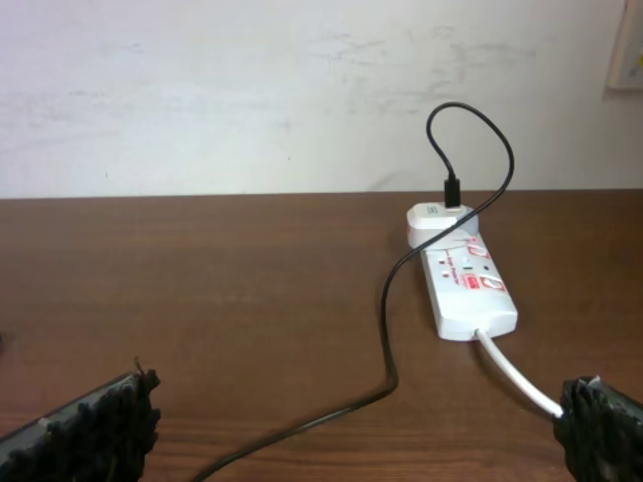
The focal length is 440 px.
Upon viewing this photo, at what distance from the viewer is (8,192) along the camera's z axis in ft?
2.210

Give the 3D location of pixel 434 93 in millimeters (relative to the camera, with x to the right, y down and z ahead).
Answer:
(146, -190, 547)

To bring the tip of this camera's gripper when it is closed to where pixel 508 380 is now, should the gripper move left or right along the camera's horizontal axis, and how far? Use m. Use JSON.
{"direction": "right", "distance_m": 0.130}

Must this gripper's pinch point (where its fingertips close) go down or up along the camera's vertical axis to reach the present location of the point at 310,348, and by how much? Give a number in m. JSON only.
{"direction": "down", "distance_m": 0.053}

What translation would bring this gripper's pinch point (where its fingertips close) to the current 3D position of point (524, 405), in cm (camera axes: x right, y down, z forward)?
(13.3, 8.0, 19.6)

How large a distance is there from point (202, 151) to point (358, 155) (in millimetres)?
214

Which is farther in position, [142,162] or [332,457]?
[142,162]

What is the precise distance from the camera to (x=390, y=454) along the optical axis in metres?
0.268

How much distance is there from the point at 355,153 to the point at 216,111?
192mm

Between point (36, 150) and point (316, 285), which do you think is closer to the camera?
point (316, 285)

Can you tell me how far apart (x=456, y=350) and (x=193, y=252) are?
0.310 meters

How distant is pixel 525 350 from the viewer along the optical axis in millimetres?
332

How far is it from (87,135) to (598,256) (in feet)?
2.162

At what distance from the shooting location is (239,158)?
615 mm

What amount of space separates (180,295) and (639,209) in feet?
1.857

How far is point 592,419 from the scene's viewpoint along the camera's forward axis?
0.081 meters

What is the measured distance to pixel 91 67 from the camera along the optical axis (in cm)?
57.3

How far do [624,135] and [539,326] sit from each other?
363 millimetres

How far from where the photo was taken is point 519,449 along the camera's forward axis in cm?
26.2

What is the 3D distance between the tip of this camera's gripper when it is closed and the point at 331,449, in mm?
206

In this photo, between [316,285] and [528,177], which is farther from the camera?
[528,177]

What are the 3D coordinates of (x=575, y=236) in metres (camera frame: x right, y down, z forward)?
(0.296, -0.005, 0.481)

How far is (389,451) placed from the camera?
269 millimetres

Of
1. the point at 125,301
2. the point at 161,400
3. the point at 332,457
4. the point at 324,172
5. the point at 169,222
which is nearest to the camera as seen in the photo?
the point at 332,457

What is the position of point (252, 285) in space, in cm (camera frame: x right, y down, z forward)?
(-6.7, 4.5, 44.2)

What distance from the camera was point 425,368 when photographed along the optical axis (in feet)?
1.073

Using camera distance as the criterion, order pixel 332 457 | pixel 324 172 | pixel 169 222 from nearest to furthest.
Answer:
pixel 332 457, pixel 169 222, pixel 324 172
